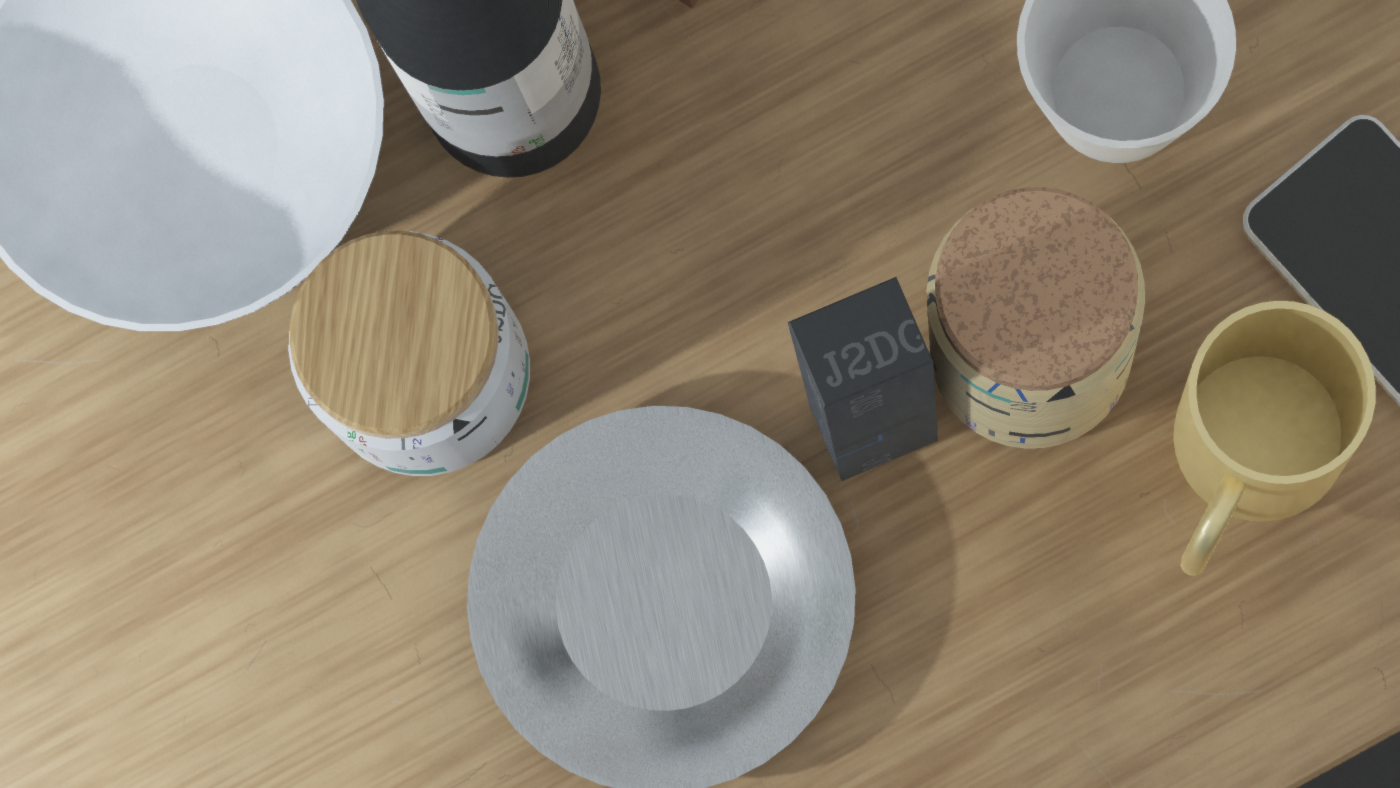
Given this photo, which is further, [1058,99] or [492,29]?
[1058,99]

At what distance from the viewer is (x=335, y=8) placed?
1.55 metres

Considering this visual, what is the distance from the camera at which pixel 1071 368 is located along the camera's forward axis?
55.36 inches

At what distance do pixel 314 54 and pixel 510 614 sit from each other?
0.828 feet

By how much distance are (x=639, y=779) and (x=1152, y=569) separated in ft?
0.74

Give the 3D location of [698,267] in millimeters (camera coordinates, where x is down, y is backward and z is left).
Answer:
(-53, -1568, 1)

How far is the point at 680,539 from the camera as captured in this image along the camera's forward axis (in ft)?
5.07

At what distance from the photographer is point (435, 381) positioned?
1.47 metres

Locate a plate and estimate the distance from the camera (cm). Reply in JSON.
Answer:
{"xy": [661, 599], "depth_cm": 154.2}

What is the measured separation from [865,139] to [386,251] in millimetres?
221

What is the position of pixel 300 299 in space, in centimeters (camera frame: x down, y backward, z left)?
(-3.7, -147.9, 15.8)

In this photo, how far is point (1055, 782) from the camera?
59.91 inches

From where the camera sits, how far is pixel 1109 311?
1.41 meters

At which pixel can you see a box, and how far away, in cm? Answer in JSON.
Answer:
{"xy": [867, 378], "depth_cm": 136.3}

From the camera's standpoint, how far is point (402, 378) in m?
1.47

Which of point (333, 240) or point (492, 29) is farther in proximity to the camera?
point (333, 240)

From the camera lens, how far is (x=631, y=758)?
4.990 feet

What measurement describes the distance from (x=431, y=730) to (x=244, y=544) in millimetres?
112
